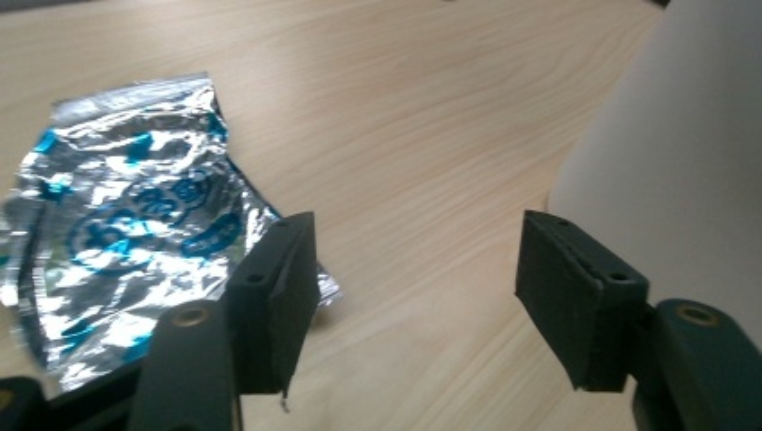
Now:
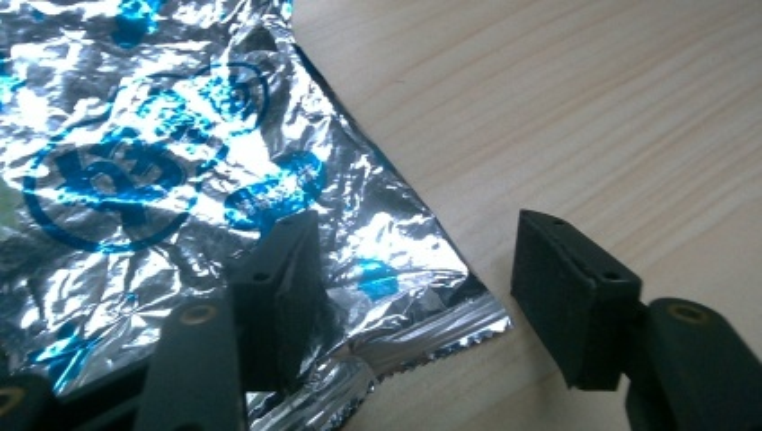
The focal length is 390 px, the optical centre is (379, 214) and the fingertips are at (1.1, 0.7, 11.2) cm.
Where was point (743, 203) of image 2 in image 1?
[488, 247]
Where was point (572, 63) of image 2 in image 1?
[406, 163]
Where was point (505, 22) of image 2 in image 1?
[368, 136]
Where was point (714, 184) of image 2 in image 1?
[475, 236]
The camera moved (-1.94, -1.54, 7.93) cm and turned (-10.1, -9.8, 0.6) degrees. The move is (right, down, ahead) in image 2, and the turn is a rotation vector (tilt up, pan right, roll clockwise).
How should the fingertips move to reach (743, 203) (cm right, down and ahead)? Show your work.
Same point in image 1: (488, 247)
Lens distortion: small
Without the rotation = (488, 247) rotated by (10.1, 9.8, -0.6) degrees = (565, 176)
Shift in x = 565 − 743 = -178 px
Pixels from centre = 565 − 379 = 186 px
Depth = (focal length × move right − pixels from centre × move ahead) / shift = (390 × (-1.94) − 186 × 7.93) / (-178) = (-756.6 − 1474.98) / (-178) = -2231.58 / (-178) = 12.5 cm
Right of the camera = (x − centre x) × depth / focal length = (743 − 379) × 12.5 / 390 = 11.7 cm
Down from the camera = (y − centre y) × depth / focal length = (203 − 214) × 12.5 / 390 = -0.4 cm
Offset = (right, down, depth) − fingertips = (11.7, -0.4, 12.5) − (1.1, 0.7, 11.2) = (10.6, -1.1, 1.3) cm
If I closed now, would that point be between the fingertips? no
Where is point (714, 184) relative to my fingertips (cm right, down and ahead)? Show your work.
Same point in image 1: (475, 236)
Lens distortion: small
Without the rotation = (475, 236) rotated by (10.1, 9.8, -0.6) degrees = (550, 165)
Shift in x = 550 − 714 = -164 px
Pixels from centre = 550 − 379 = 171 px
Depth = (focal length × move right − pixels from centre × move ahead) / shift = (390 × (-1.94) − 171 × 7.93) / (-164) = (-756.6 − 1356.03) / (-164) = -2112.63 / (-164) = 12.9 cm
Right of the camera = (x − centre x) × depth / focal length = (714 − 379) × 12.9 / 390 = 11.1 cm
Down from the camera = (y − centre y) × depth / focal length = (184 − 214) × 12.9 / 390 = -1.0 cm
Offset = (right, down, depth) − fingertips = (11.1, -1.0, 12.9) − (1.1, 0.7, 11.2) = (10.0, -1.7, 1.7) cm
If I closed now, would that point be between the fingertips? no
